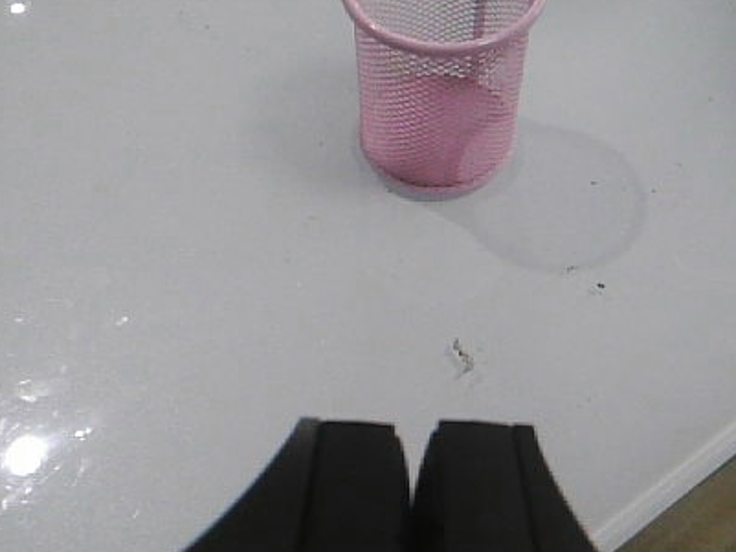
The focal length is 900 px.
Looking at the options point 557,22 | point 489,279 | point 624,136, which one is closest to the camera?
point 489,279

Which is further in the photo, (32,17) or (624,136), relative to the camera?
(32,17)

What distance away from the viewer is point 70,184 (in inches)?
18.21

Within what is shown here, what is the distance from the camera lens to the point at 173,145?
475 mm

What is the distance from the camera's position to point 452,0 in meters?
0.434

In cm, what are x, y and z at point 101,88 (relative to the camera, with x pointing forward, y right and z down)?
(49.9, -14.4, -10.1)

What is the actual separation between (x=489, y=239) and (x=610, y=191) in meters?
0.069

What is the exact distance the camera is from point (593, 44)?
50.5cm

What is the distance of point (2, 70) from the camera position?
50.9 cm

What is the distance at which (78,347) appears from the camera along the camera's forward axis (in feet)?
1.344

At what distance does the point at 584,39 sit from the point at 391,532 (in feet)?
1.519

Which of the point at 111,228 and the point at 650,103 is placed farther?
the point at 650,103

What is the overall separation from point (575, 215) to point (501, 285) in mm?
56

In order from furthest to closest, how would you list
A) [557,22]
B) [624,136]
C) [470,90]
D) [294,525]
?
[557,22] > [624,136] > [470,90] > [294,525]

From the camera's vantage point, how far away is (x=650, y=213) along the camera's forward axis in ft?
1.436

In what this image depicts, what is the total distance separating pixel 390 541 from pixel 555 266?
345 millimetres

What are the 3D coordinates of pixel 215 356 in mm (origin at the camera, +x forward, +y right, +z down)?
(404, -67, 36)

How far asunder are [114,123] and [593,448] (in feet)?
0.971

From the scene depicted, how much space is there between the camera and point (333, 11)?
527mm

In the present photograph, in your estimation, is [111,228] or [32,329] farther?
[111,228]

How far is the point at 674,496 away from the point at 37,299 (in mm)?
294

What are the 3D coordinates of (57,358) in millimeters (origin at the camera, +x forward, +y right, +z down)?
(407, -137, 37)

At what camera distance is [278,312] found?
16.35 inches
